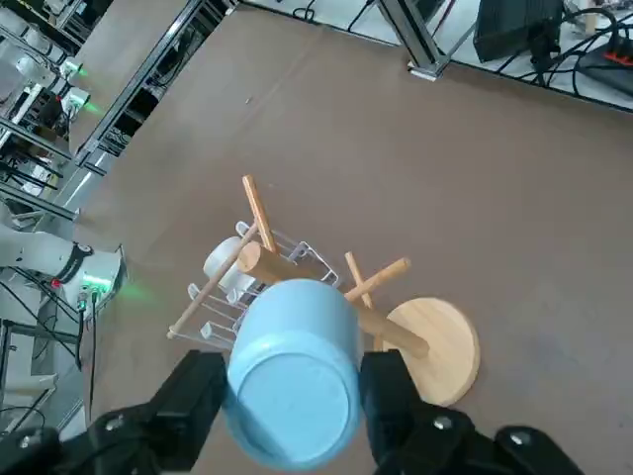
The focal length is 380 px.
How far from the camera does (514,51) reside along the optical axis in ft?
2.07

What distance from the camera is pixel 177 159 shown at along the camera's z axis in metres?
1.30

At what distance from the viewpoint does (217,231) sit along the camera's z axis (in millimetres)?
974

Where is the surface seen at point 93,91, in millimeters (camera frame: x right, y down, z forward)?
(-1569, -1042, 2630)

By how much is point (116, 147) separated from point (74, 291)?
8.032 feet

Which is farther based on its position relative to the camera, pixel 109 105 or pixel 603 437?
pixel 109 105

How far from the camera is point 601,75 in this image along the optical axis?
0.52 metres

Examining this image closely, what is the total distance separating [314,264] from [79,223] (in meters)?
1.43

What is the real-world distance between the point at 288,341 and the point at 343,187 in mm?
650

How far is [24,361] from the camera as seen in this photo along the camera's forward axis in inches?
117.02

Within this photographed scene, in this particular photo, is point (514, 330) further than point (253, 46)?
No

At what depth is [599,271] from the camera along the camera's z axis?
44.2 centimetres

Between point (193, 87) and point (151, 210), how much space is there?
55.9cm

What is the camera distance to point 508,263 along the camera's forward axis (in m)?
0.51

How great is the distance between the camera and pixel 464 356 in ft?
1.58

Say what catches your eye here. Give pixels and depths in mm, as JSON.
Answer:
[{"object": "blue IKEA cup", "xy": [294, 378], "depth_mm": 128}]

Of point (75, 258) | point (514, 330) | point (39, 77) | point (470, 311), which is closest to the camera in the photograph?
point (514, 330)

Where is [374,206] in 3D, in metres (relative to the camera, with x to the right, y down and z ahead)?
(0.099, -0.064, 0.691)
